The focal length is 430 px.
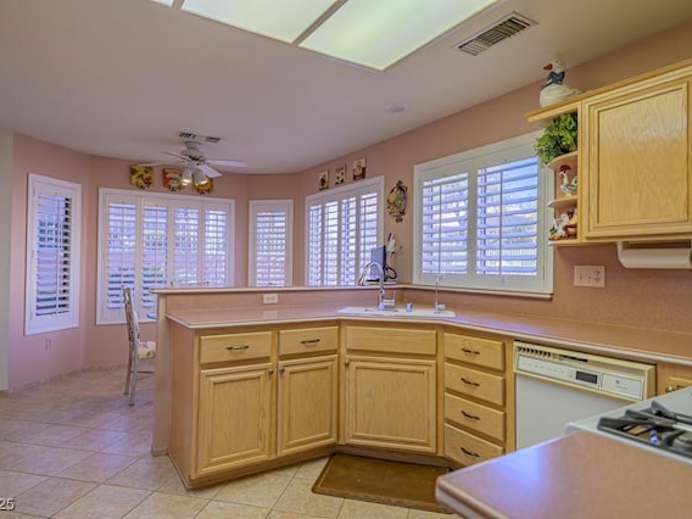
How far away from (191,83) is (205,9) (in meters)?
0.94

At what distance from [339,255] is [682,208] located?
334cm

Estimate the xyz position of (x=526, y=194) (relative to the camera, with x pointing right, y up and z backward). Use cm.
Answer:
(120, 43, -291)

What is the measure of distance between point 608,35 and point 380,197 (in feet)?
7.42

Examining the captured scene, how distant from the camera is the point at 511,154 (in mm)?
3007

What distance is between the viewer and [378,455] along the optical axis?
2.78 metres

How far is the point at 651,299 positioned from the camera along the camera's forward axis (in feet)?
7.60

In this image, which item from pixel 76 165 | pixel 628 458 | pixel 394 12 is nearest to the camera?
pixel 628 458

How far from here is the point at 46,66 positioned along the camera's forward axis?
267 centimetres

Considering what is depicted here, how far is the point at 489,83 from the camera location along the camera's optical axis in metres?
2.90

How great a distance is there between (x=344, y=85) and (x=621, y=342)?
2231 mm

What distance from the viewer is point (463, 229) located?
337 cm

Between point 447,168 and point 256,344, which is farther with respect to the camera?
point 447,168

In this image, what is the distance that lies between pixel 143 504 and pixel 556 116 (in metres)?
3.06

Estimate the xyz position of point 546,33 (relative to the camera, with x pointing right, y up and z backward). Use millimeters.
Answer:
(1051, 1188, -2309)

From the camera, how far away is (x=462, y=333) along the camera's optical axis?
252 cm

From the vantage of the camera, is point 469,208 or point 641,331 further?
point 469,208

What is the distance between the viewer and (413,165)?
3.86 meters

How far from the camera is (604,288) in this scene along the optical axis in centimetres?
252

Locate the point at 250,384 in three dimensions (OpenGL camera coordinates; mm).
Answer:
(-547, -712, -2459)

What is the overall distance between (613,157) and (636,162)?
0.11 meters

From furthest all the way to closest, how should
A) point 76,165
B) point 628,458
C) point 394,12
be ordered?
point 76,165
point 394,12
point 628,458

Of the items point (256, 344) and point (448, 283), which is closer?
point (256, 344)
